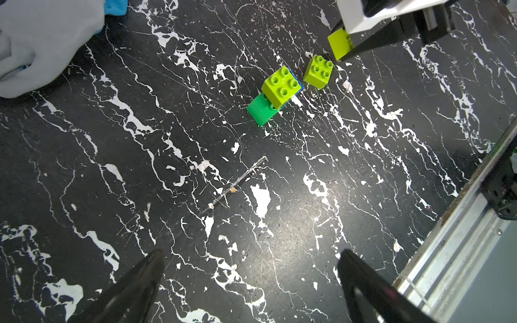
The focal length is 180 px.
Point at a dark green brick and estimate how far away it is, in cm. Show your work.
Pixel: (260, 112)
Opposite edges: (253, 100), (269, 119)
Size in pixels = √((269 - 253)² + (119 - 100)²) = 25 px
Real size ≈ 3.2 cm
Distance = focal length × real size / size in pixels = 180 × 3.2 / 25 = 23.0 cm
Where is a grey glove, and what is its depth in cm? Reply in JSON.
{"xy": [42, 42], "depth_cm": 19.3}
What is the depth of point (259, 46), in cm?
26.7
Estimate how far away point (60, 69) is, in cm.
20.5
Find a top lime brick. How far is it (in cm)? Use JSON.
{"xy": [282, 85], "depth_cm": 20.3}
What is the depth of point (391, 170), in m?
0.285
